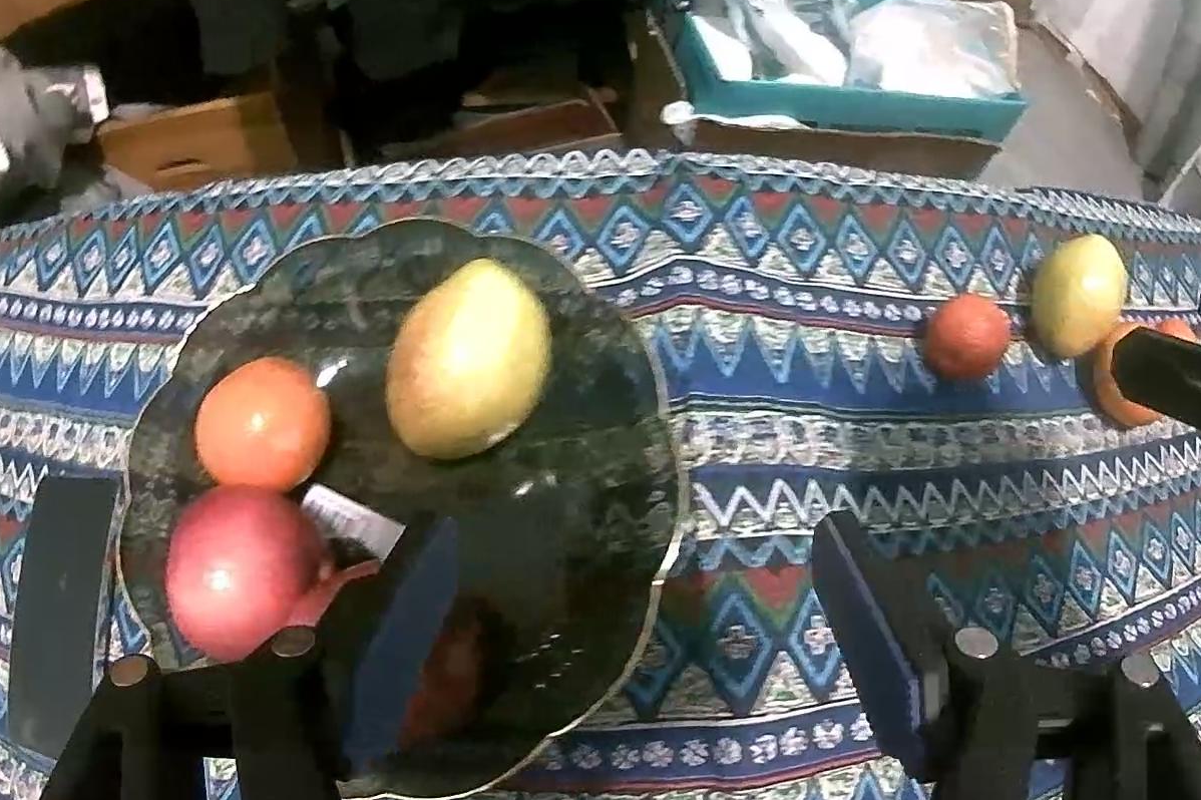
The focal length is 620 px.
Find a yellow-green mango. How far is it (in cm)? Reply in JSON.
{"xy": [468, 358], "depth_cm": 22.1}
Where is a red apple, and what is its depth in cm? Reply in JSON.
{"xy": [243, 575], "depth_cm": 16.7}
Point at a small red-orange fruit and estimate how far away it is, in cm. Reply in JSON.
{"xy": [967, 335], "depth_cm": 27.7}
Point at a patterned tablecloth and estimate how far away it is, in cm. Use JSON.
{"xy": [737, 463], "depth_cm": 24.7}
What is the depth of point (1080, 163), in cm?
107.1
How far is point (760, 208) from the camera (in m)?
0.332
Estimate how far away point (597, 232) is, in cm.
32.5
